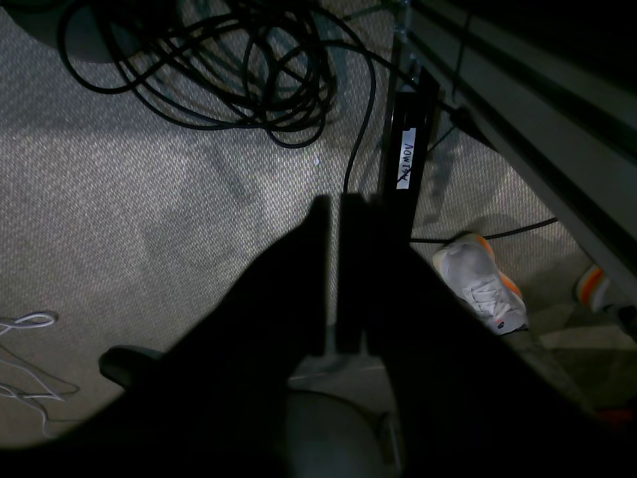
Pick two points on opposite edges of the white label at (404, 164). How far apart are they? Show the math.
True size ~ 10.3 cm
Endpoints: (402, 188), (409, 128)
Apparent size = sqrt((409 - 402)**2 + (188 - 128)**2) = 60 px
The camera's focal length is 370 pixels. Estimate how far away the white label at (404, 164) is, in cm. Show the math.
Distance = focal length * true size / apparent size = 370 * 10.3 / 60 = 63.5 cm
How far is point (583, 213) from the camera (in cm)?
16.8
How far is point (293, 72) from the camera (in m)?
0.579
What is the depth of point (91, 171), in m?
0.679
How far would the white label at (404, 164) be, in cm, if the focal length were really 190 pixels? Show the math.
Distance = focal length * true size / apparent size = 190 * 10.3 / 60 = 32.6 cm
